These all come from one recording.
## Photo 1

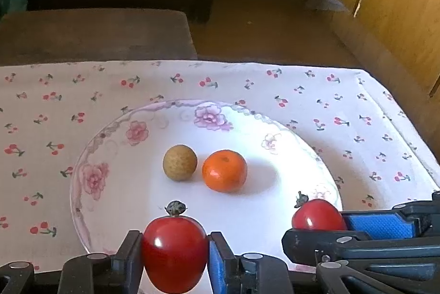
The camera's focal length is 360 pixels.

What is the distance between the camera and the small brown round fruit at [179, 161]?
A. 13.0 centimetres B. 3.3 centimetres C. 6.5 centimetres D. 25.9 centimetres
D
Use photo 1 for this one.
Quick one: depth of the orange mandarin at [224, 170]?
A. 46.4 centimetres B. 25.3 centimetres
B
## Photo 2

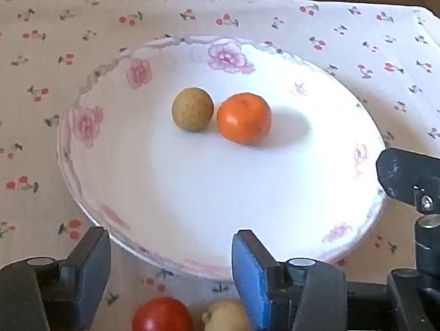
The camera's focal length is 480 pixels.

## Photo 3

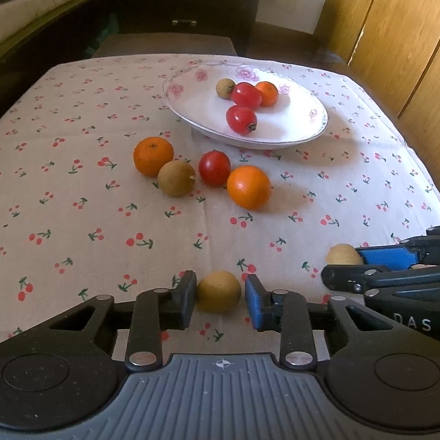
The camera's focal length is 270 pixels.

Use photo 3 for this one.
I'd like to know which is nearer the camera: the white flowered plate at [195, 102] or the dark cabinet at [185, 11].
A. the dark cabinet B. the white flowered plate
B
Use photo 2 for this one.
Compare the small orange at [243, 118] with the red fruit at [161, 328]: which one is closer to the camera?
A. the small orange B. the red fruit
B
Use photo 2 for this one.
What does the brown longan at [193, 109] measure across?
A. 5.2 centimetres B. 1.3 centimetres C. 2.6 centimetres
C
